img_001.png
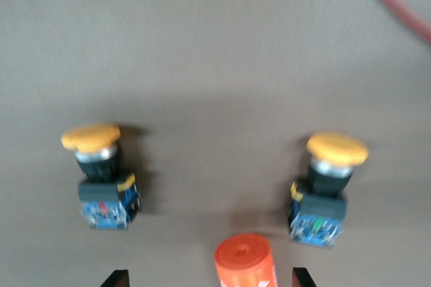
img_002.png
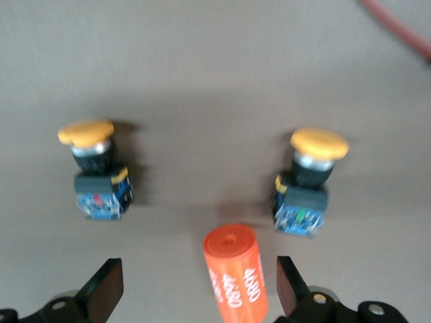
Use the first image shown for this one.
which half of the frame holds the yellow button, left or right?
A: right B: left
A
